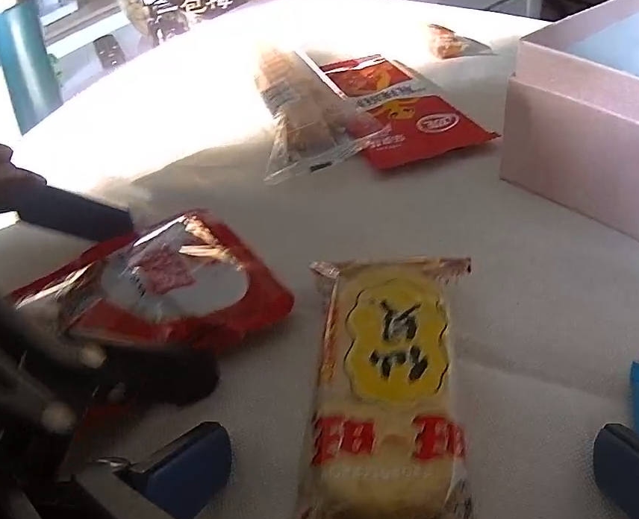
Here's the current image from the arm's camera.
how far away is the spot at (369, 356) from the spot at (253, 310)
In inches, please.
around 1.9 in
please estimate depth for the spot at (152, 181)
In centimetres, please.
around 26.5 cm
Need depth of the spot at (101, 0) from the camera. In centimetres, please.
around 182.2 cm
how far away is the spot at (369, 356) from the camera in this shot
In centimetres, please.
around 13.7 cm
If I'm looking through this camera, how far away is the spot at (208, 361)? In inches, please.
around 6.4 in
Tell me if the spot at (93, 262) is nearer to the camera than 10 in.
yes
